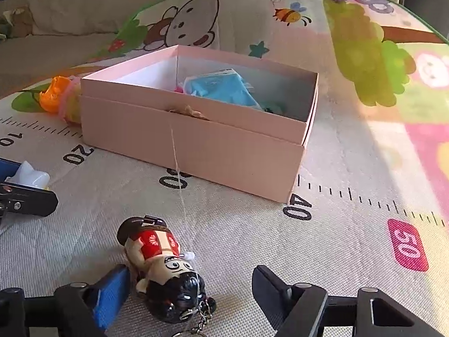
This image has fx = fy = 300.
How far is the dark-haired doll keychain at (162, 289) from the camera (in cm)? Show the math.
Real size ≈ 2.6 cm
Opposite edges: (143, 298), (198, 273)
Size in the image = √((198 - 143)² + (298 - 273)²) = 60 px
Distance from the camera = focal length · real size / size in the image = 300 · 2.6 / 60 = 13.0 cm
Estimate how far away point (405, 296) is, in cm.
16.0
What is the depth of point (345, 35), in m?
0.449
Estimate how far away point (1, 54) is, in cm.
107.1
